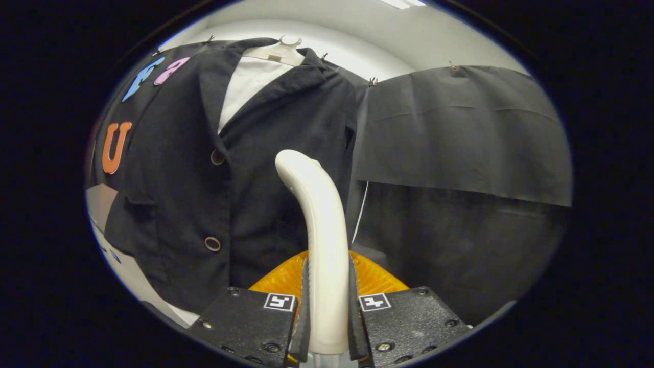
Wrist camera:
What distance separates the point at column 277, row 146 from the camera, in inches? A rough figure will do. Roughly 8 in
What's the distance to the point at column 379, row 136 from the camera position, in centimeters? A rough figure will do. Roughly 75 cm
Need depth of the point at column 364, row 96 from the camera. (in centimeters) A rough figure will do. Roughly 89 cm
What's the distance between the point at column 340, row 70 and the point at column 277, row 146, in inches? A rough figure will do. Roughly 38 in
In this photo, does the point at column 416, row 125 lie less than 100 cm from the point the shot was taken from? Yes
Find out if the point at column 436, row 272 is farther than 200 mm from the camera Yes
